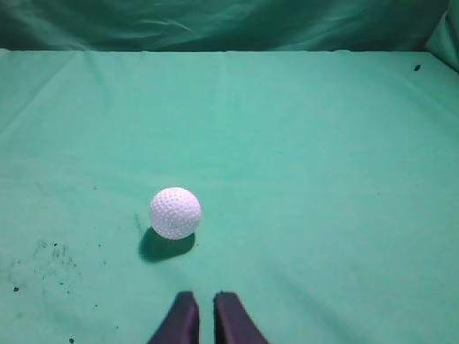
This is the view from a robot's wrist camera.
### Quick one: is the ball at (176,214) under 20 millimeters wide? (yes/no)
no

